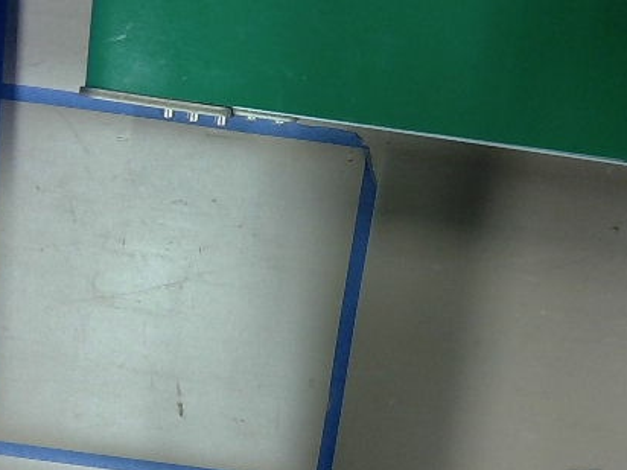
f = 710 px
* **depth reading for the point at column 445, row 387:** 476 mm
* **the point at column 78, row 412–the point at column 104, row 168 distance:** 167 mm
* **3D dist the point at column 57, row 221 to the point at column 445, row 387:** 277 mm
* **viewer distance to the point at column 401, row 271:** 461 mm
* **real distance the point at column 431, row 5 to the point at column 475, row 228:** 154 mm
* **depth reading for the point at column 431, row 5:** 362 mm
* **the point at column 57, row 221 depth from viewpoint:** 451 mm
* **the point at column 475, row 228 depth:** 457 mm
